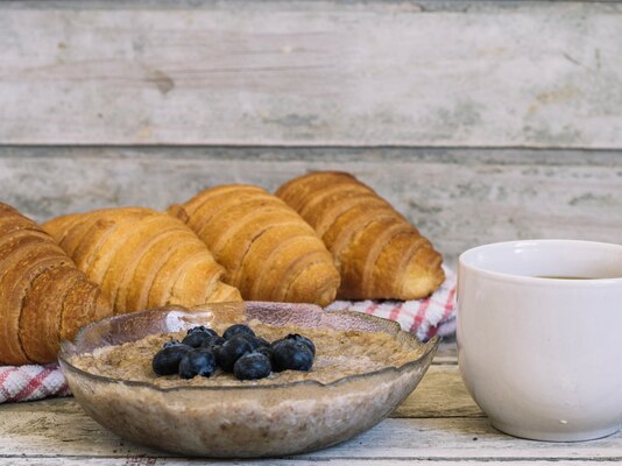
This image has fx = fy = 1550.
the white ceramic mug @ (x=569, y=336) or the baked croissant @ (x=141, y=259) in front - The white ceramic mug
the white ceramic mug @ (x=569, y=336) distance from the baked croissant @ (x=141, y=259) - 26.7 centimetres
